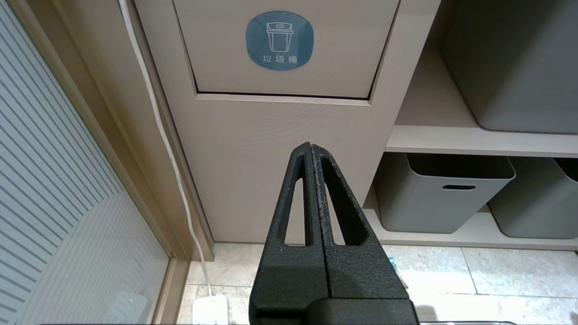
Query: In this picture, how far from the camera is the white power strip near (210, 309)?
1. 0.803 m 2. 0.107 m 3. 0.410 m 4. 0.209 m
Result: 1.
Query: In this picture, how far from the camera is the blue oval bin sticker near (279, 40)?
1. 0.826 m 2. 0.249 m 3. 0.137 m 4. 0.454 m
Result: 4.
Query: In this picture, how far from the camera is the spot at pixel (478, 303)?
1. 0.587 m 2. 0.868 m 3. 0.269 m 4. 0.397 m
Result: 2.
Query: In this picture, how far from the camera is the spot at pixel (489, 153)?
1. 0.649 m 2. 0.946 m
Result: 1.
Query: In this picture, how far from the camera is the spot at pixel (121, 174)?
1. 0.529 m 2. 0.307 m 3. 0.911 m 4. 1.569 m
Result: 1.
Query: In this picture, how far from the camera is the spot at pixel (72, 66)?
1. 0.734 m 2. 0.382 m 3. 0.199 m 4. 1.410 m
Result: 2.
